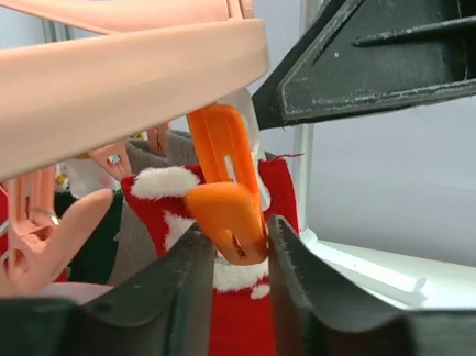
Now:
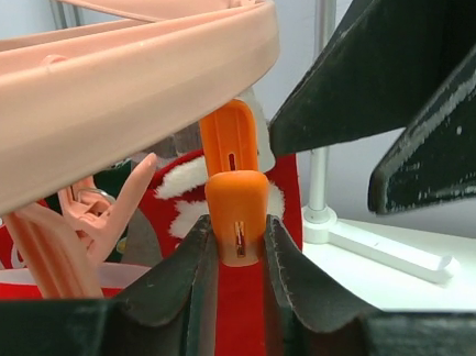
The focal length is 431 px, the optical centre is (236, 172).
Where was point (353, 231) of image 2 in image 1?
[332, 252]
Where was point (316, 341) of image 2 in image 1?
on the gripper
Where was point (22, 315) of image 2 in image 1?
on the gripper
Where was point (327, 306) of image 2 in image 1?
on the gripper
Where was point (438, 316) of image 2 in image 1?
on the gripper
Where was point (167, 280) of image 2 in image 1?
on the gripper
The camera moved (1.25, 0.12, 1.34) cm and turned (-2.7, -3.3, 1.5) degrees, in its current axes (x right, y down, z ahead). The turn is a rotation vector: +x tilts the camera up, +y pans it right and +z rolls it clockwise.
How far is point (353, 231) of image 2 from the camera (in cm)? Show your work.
Match in image 1: (332, 252)
Lens distortion: small
With the camera's turn undone = (332, 252) rotated by (2.7, 3.3, -1.5) degrees = (359, 229)
Parallax in x = 359 - 353 = 6 px, too small to triangulate
Depth by eye ≈ 58.4 cm
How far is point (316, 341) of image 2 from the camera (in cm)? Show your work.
Match in image 1: it moves with the camera, so can't triangulate
Depth by eye ≈ 4.6 cm
